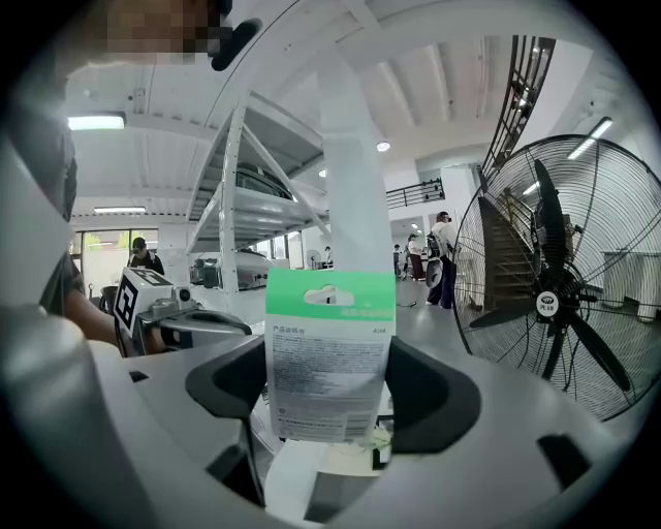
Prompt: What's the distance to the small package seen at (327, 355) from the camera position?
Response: 7.1 cm

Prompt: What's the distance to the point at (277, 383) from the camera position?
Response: 7.1 cm

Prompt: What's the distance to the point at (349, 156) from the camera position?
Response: 64.3 cm

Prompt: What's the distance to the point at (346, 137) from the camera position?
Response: 64.1 cm

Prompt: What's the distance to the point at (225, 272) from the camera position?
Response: 38.8 cm

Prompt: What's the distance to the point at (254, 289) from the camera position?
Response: 93.3 cm

